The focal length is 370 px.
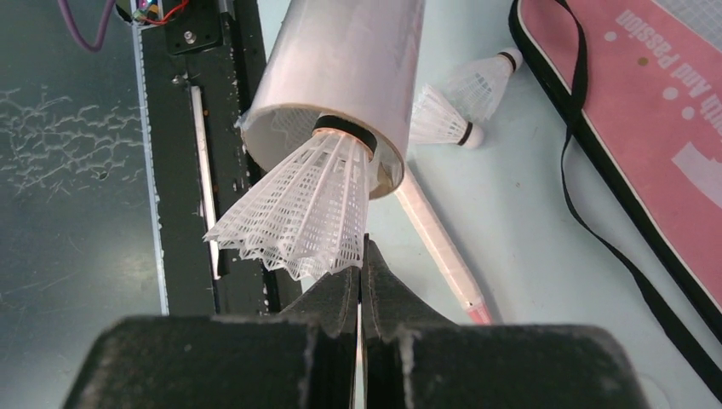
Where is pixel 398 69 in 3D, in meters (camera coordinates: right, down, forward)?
(0.013, -0.052, 0.142)

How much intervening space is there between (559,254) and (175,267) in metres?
0.420

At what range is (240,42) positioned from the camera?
0.455m

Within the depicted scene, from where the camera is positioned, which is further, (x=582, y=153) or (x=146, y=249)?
(x=146, y=249)

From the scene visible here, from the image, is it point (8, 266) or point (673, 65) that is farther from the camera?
point (8, 266)

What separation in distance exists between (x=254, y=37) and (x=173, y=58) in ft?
0.340

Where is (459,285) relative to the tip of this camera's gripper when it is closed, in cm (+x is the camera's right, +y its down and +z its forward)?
(9.4, 6.2, 20.6)

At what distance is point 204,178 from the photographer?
430 mm

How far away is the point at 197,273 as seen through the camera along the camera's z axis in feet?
1.371

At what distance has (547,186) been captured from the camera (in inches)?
14.89

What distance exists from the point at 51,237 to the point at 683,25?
727 mm

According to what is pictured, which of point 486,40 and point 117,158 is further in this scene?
point 117,158

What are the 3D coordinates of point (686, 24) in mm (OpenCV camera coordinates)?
(303, -169, 343)

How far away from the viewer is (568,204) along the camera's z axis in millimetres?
371

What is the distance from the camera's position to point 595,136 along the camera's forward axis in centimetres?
36.0

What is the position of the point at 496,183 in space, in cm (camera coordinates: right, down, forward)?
(14.0, -2.2, 38.6)

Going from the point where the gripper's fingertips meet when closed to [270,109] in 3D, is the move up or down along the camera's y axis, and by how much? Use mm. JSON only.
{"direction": "up", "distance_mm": 49}

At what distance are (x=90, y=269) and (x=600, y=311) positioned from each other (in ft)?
1.870

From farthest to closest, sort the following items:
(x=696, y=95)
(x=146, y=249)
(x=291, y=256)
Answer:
(x=146, y=249), (x=696, y=95), (x=291, y=256)

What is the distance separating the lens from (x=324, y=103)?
0.393ft

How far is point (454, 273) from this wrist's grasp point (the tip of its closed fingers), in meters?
0.232

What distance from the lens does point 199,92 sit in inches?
17.41

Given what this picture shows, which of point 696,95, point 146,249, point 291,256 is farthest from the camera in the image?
point 146,249

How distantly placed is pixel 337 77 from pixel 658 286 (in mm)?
394

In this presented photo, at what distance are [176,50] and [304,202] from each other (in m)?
0.435

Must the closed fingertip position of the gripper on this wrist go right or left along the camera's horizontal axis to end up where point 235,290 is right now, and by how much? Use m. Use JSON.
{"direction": "left", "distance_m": 0.143}

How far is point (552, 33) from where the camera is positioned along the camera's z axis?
0.366 meters
